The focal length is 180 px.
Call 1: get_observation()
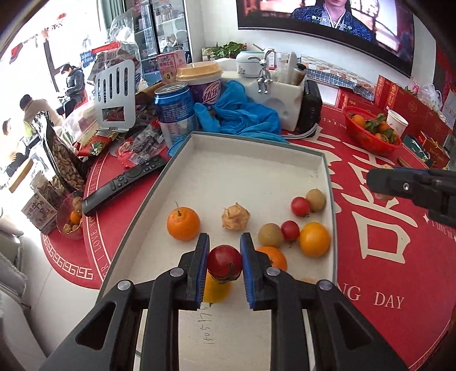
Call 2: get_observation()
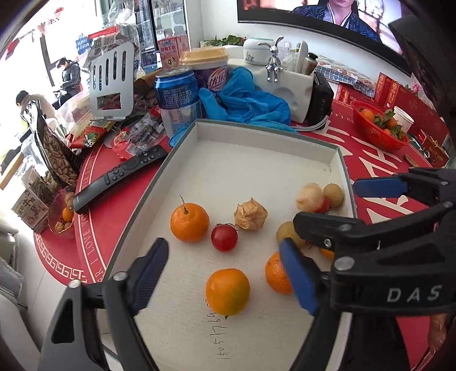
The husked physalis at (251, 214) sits 14.7 cm from the camera.
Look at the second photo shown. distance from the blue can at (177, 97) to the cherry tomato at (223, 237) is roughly 18.7 cm
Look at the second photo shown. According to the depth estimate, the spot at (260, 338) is 10.6 cm from the camera.
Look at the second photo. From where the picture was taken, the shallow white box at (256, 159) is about 22.7 cm away.
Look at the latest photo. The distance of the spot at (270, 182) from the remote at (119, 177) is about 19.6 cm.
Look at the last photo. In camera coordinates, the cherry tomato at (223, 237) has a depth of 14.3 cm.
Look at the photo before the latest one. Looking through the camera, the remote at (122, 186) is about 23.3 cm away.
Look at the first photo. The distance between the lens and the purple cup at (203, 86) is 24.7 cm.
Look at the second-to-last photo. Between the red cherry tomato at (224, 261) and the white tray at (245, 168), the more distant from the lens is the white tray.
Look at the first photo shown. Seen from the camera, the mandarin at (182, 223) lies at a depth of 16.9 cm.
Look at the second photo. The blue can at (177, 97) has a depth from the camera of 20.1 cm.
